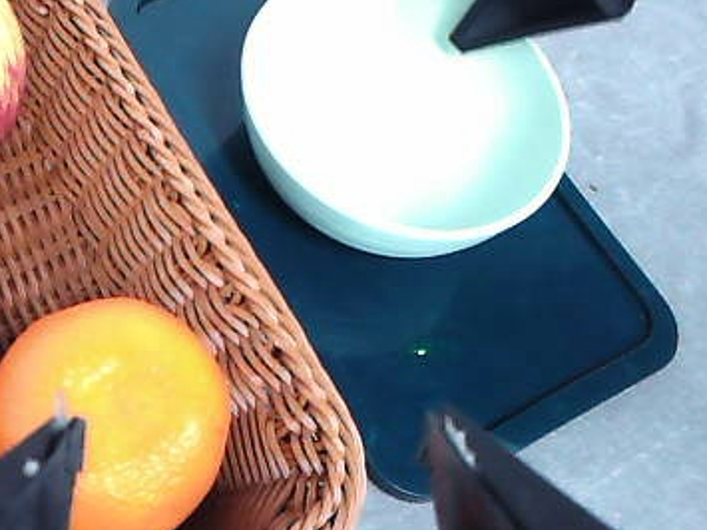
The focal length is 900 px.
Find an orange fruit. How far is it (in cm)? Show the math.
Position in the image: (130, 371)
Edges: (22, 334), (198, 501)
Span in the image = √((198 − 22)² + (501 − 334)²) = 243 px
Actual span ≈ 7.4 cm
Depth = focal length × actual span ÷ span in the image = 900 × 7.4 ÷ 243 = 27.4 cm
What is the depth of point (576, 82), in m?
0.479
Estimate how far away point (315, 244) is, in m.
0.392
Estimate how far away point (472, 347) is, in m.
0.382
